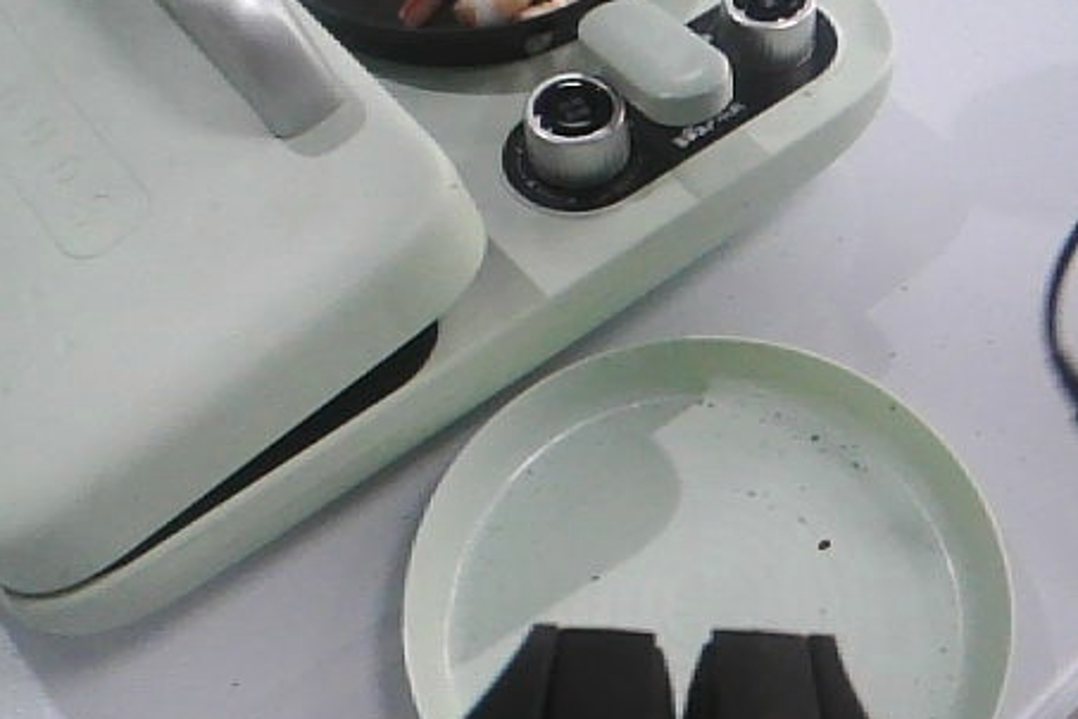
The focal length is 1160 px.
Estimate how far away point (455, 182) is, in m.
0.32
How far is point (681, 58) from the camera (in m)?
0.36
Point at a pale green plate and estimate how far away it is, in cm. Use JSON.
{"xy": [679, 489], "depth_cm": 39.2}
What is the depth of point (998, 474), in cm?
39.8
